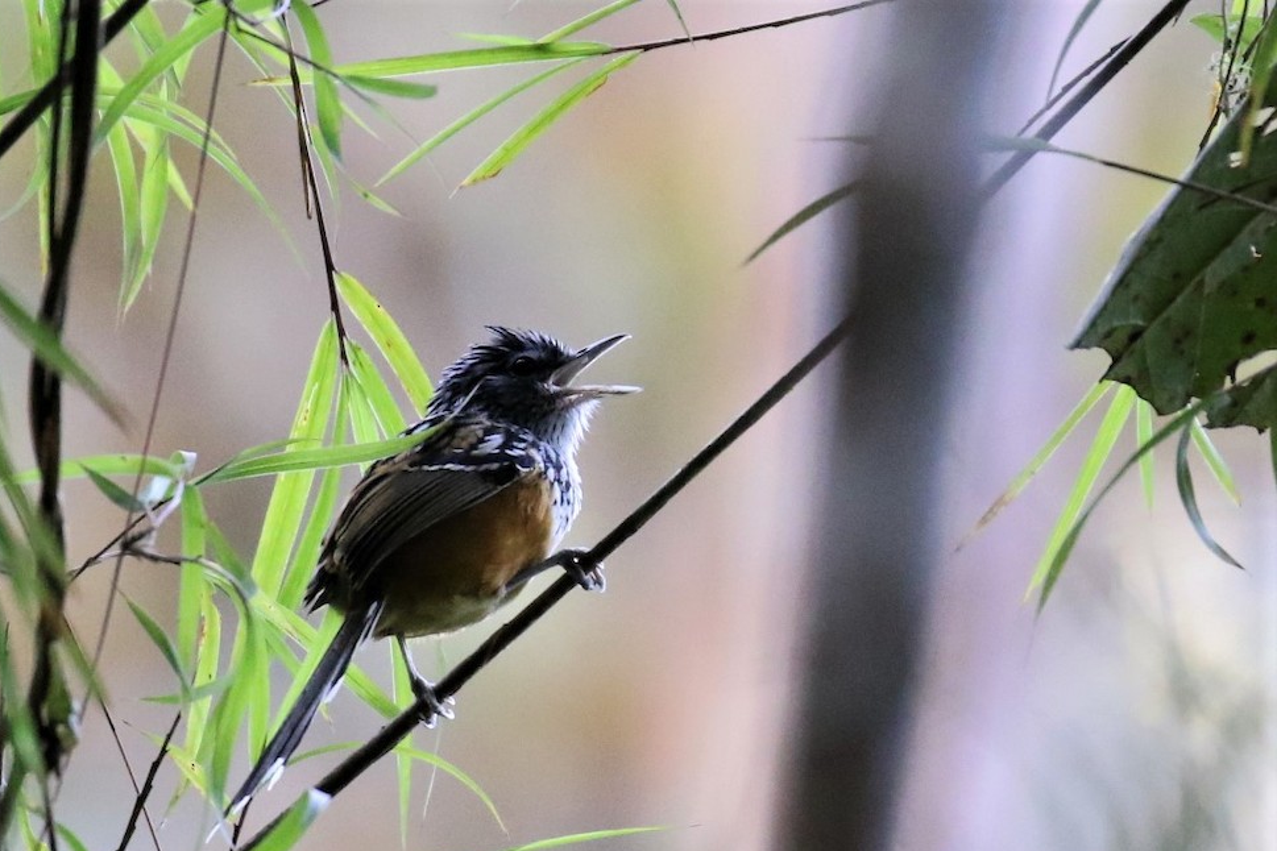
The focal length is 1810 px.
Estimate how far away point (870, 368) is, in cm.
25.4
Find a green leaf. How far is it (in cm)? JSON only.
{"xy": [473, 57], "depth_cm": 35.8}
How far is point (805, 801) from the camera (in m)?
0.26
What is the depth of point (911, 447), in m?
0.25
